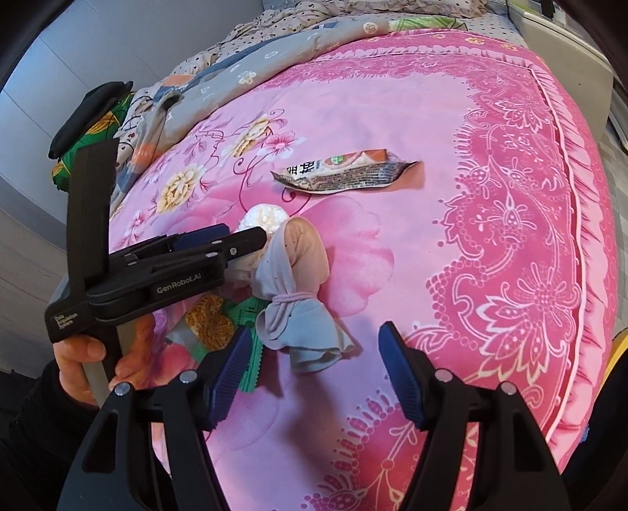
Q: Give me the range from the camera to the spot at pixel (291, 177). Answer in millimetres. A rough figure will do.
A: around 211 millimeters
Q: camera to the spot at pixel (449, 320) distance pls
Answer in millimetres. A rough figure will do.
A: around 122 millimeters
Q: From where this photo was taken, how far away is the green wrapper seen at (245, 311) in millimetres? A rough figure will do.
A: around 165 millimeters
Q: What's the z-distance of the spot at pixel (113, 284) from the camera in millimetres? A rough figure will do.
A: around 95 millimeters
